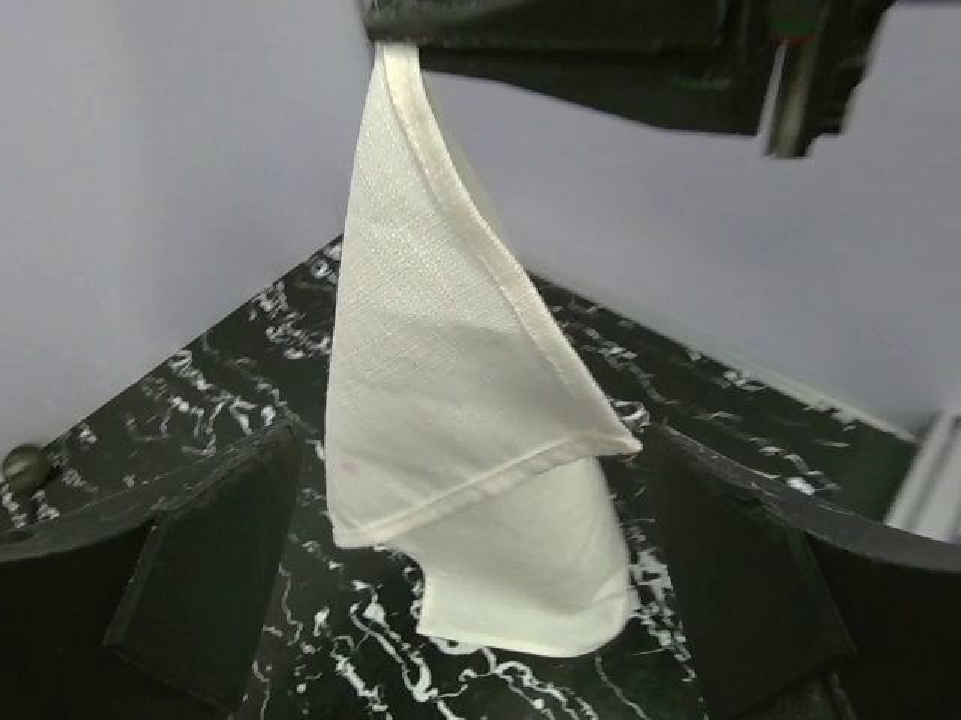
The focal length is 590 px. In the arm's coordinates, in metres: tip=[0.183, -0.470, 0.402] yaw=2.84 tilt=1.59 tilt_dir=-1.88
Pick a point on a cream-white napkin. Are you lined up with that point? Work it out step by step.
Cream-white napkin: pixel (425, 330)
Going straight down, the gripper lands: below the image
Offset right in the image ≈ -0.013 m
Offset up in the image ≈ 0.031 m
Image right, in the arm's axes = (cos(yaw), sin(yaw)) = (cos(2.84), sin(2.84)) = (-0.955, 0.297)
Image up, in the arm's axes = (-sin(yaw), cos(yaw)) = (-0.297, -0.955)
Move = offset right * image right + offset up * image up = -0.013 * (-0.955, 0.297) + 0.031 * (-0.297, -0.955) = (0.003, -0.033) m
New position = tip + move = (0.183, -0.470) + (0.003, -0.033) = (0.186, -0.503) m
Distance to move = sqrt(0.003^2 + (-0.033)^2) = 0.033 m
Lined up (within 0.02 m)? 0.033 >= 0.02, so no
